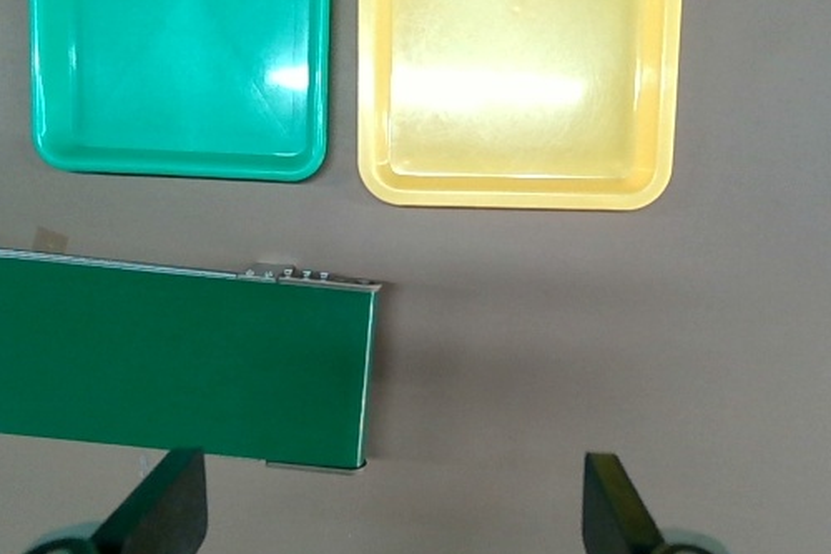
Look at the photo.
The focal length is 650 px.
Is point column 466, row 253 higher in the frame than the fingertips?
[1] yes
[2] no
[1]
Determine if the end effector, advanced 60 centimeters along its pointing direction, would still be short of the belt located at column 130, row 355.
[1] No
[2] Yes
[1]
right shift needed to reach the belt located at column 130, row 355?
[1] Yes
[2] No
[2]
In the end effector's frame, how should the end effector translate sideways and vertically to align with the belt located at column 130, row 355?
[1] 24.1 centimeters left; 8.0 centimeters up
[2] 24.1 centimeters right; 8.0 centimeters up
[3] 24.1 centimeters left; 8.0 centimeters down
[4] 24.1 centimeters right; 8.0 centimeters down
[3]
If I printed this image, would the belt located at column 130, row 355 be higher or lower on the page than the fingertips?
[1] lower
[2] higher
[2]
